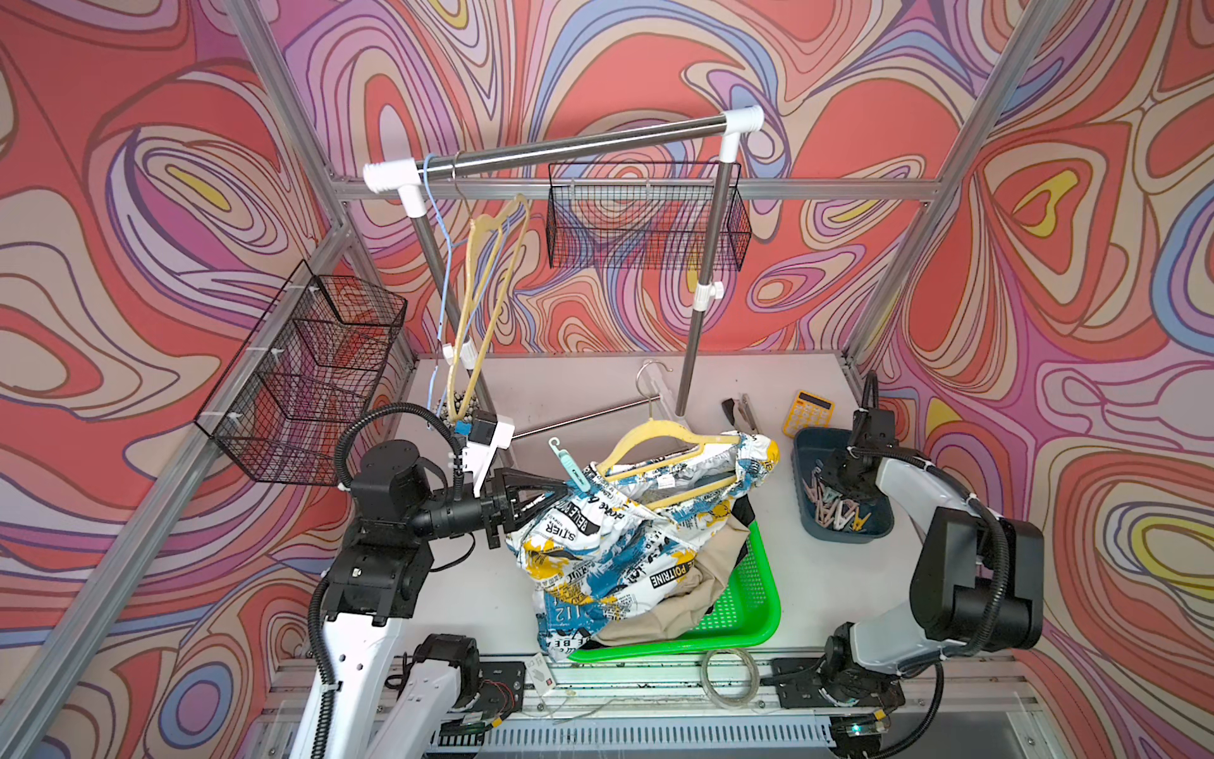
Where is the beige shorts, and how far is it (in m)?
(682, 609), 0.720 m
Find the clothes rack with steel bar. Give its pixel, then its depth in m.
(411, 177), 0.487 m
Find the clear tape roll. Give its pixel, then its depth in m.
(714, 697), 0.725 m
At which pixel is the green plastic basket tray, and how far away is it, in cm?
(745, 611), 82.0 cm
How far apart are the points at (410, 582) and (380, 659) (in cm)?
6.8
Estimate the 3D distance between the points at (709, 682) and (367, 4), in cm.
118.7
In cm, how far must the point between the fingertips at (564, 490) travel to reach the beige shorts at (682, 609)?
30.9
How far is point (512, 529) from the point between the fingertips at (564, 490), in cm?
7.6
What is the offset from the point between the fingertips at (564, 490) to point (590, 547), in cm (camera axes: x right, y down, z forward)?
3.2, 7.8, 2.6
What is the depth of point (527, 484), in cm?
54.3
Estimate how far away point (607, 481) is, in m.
0.594
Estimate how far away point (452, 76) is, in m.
0.788
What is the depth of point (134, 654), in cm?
53.9
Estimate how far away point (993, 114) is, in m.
0.794
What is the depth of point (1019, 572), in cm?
45.4
